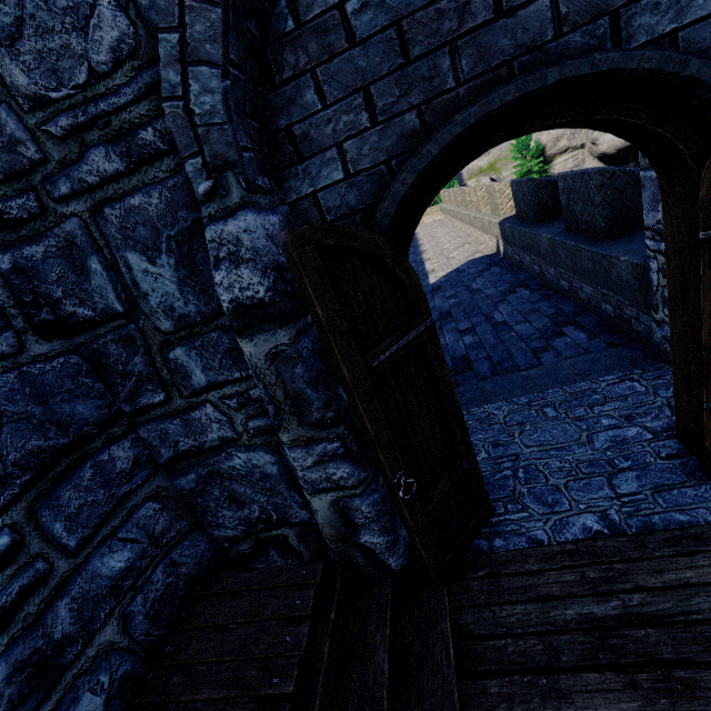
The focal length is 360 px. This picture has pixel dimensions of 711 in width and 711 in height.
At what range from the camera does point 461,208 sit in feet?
58.9

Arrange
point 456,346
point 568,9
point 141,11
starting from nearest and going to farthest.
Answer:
1. point 141,11
2. point 568,9
3. point 456,346

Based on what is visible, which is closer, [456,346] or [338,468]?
[338,468]

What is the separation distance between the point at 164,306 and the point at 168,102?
1.06 metres

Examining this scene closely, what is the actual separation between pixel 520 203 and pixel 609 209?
12.4ft

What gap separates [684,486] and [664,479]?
0.12 meters

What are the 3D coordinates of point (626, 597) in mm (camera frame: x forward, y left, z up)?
(2145, -1632, -1458)

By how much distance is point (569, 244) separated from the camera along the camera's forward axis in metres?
5.63

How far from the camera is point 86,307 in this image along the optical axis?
2203mm

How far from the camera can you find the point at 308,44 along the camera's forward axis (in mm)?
1886

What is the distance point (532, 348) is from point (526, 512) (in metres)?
3.02

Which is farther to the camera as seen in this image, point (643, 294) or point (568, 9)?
point (643, 294)

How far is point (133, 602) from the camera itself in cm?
225

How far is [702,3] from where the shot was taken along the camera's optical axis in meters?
1.64

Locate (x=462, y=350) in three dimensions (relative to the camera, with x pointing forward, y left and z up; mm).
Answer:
(6027, -1818, 85)

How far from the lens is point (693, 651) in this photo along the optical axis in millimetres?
1838

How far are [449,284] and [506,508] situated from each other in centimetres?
781

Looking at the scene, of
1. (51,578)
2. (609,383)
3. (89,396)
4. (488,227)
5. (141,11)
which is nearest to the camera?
(141,11)

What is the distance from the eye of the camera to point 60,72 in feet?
5.70

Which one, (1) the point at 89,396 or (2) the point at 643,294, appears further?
(2) the point at 643,294

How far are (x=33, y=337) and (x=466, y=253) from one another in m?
12.8

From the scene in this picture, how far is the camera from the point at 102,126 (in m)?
1.81

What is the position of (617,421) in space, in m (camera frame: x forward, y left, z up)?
(3.38, -2.49, -0.63)
